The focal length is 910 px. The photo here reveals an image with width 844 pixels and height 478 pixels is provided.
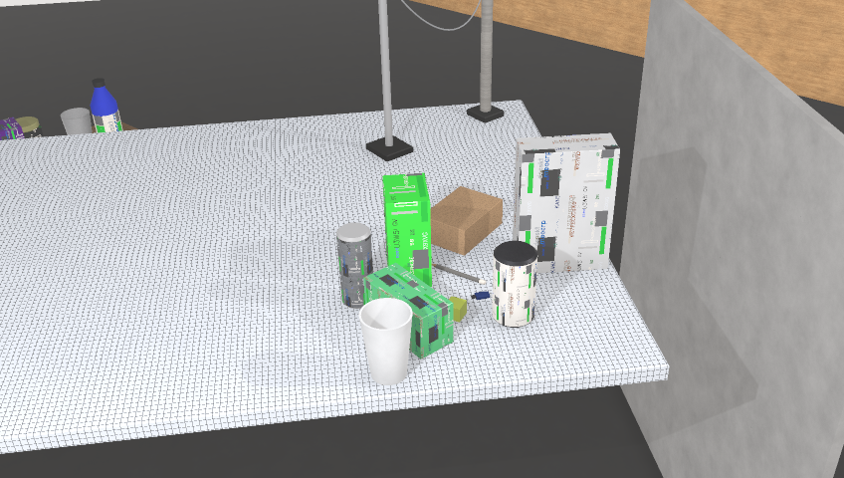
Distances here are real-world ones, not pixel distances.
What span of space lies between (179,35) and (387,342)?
413.1cm

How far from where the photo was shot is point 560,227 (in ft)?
4.839

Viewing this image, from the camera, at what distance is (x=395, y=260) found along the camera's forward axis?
1.460m

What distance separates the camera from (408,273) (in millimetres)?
1399

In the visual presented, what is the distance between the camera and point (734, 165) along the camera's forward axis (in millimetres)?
1700

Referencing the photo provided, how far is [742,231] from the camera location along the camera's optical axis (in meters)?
1.688

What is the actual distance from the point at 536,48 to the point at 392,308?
3.613 metres

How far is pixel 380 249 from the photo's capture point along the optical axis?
159.3 cm

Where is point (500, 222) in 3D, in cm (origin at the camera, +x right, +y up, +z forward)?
(14.1, 3.0, 164.8)

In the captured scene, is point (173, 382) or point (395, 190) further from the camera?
point (395, 190)

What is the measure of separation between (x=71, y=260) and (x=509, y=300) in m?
0.775

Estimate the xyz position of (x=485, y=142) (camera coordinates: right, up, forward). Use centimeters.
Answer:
(13.4, 20.4, 193.0)

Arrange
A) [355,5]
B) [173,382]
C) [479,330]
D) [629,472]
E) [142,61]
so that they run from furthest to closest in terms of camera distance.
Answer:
[355,5]
[142,61]
[629,472]
[479,330]
[173,382]

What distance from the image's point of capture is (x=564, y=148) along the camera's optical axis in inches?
55.52

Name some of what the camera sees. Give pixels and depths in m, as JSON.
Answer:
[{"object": "box", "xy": [566, 199], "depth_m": 1.447}]

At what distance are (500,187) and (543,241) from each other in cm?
30.3

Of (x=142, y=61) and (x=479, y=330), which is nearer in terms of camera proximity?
(x=479, y=330)

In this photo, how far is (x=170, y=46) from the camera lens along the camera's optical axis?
4.829m
